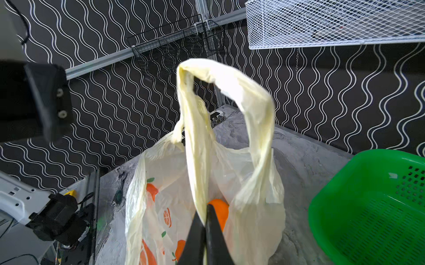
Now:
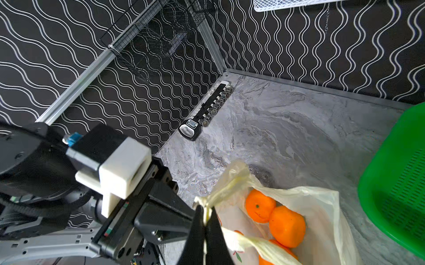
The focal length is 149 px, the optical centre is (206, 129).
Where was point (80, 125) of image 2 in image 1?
[77, 99]
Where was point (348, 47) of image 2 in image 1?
[321, 100]
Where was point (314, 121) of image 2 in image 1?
[287, 157]
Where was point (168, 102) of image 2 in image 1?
[165, 112]
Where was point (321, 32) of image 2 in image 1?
[301, 84]
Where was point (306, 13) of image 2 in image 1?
[290, 67]
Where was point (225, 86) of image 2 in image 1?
[219, 114]
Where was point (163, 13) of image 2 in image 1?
[183, 42]
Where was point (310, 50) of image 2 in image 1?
[292, 98]
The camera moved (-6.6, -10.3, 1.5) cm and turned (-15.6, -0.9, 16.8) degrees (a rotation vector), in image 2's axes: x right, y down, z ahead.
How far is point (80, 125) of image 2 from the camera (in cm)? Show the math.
Same point in image 1: (77, 99)
Lens distortion: small
Corrected for the turn = (77, 99) rotated by (15.6, 0.9, -16.8) degrees = (64, 97)
Disparity in y = 97 - 125 = -28 px
Pixels from centre = 97 - 129 = -32 px
Depth = (focal length · move down - pixels from centre · move ahead) / disparity = (149 · (-10.3) - (-32) · 1.5) / (-28) = (-1534.7 - (-48)) / (-28) = -1486.7 / (-28) = 53.1 cm
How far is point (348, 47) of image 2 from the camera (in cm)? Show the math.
Same point in image 1: (321, 100)
Lens distortion: small, but non-square pixels can throw off triangulation
Depth by eye ≈ 39.3 cm
